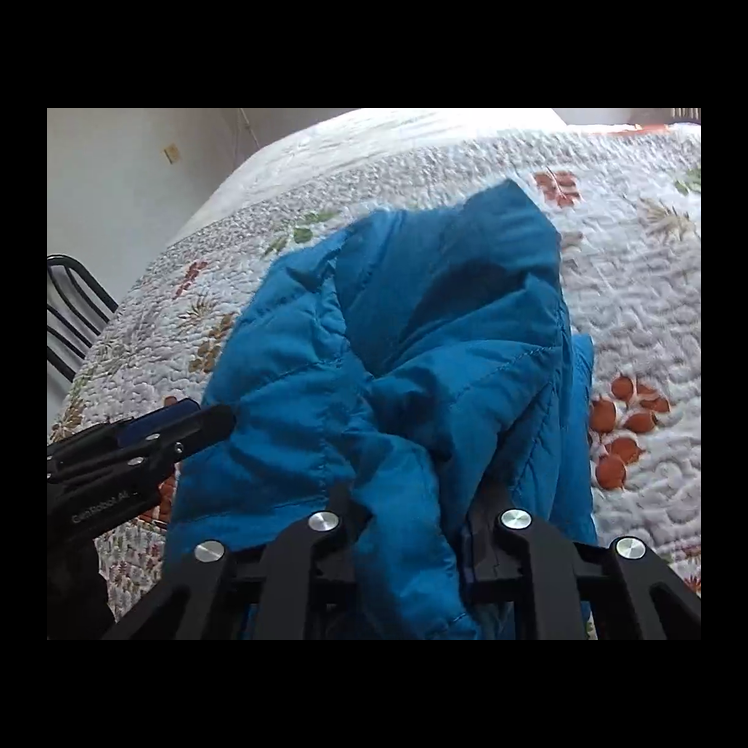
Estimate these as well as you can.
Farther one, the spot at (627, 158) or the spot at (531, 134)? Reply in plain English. When the spot at (627, 158) and the spot at (531, 134) are compared by camera distance, the farther is the spot at (531, 134).
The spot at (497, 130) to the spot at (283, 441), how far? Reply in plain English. As the crow flies, the spot at (497, 130) to the spot at (283, 441) is 26.4 inches.
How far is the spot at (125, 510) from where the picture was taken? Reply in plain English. From the lens, the spot at (125, 510) is about 4.5 inches away.
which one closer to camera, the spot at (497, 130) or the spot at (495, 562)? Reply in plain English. For the spot at (497, 130) versus the spot at (495, 562), closer to the camera is the spot at (495, 562).
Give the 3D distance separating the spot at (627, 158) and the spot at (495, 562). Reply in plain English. Measured point to point, the spot at (627, 158) and the spot at (495, 562) are 22.5 inches apart.
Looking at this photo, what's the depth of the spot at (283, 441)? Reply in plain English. The range from the camera to the spot at (283, 441) is 6.3 inches.
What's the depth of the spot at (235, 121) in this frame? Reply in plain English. From where the picture was taken, the spot at (235, 121) is about 64.3 inches away.
